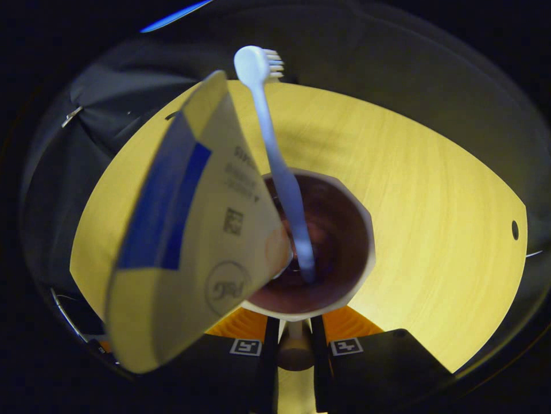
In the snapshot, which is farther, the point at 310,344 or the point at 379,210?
the point at 379,210

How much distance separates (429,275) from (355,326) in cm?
19.7

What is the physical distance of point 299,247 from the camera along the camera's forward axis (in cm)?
10.1

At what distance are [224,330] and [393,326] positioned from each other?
220 mm

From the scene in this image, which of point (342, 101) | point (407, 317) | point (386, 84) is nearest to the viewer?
point (407, 317)

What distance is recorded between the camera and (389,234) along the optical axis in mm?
201

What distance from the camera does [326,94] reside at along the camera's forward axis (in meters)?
0.312

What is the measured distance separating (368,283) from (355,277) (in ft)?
0.486

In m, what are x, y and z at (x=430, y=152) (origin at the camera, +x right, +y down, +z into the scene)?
(0.280, -0.117, 0.235)

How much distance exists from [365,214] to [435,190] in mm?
251

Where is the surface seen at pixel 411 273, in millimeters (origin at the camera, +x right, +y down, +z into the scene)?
(175, 97, 177)

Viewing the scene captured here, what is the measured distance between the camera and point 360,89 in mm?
261

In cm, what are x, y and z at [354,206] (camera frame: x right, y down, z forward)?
(3.7, 0.0, 8.2)

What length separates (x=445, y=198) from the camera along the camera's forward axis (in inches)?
7.96

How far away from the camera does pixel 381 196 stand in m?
0.221

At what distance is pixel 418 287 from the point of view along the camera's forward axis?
0.547 feet

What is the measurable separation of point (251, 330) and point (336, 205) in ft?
0.287

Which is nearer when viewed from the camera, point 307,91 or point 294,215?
point 294,215

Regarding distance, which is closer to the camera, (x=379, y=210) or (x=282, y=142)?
(x=379, y=210)

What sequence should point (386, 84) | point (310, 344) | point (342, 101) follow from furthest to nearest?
point (342, 101), point (386, 84), point (310, 344)

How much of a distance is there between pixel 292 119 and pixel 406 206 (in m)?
0.245

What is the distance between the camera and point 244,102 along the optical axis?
33.3cm

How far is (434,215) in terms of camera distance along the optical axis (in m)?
0.197
